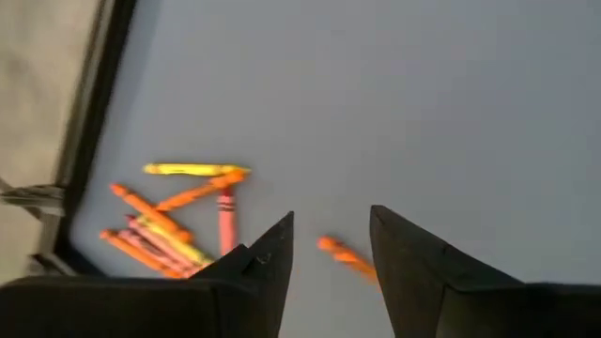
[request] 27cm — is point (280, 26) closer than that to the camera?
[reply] Yes.
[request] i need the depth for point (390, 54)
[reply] 17.9cm.
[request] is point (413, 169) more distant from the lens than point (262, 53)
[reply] No.
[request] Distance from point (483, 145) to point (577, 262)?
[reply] 7.4cm.
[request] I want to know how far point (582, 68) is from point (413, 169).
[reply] 9.2cm.
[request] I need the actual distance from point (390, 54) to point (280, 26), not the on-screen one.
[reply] 7.7cm.
